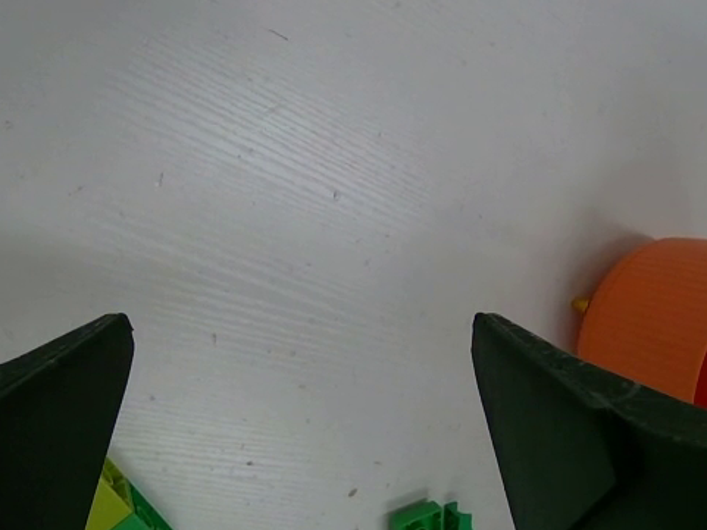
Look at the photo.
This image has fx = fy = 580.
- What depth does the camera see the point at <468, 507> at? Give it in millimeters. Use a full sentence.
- The point at <468, 507> has a depth from the camera of 382 mm.
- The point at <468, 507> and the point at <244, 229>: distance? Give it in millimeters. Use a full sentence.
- The straight-line distance between the point at <468, 507> and the point at <244, 229> is 243 mm.
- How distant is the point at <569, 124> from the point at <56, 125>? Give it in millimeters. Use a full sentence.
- The segment joining the point at <56, 125> and the point at <569, 124> has a length of 290 mm.
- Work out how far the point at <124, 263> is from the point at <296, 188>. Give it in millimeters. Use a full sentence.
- The point at <296, 188> lies at a distance from the point at <124, 263> of about 89 mm.
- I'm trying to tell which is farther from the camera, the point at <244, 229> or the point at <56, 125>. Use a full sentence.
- Comparing the point at <244, 229> with the point at <56, 125>, the object at greater depth is the point at <244, 229>.
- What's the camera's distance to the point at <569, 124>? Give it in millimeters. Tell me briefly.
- The point at <569, 124> sits 363 mm from the camera.
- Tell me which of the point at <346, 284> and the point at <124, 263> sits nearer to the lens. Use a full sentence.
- Weighing the point at <346, 284> against the point at <124, 263> for camera distance, the nearer is the point at <124, 263>.
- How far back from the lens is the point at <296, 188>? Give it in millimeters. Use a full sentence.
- In camera coordinates, the point at <296, 188> has a depth of 284 mm.
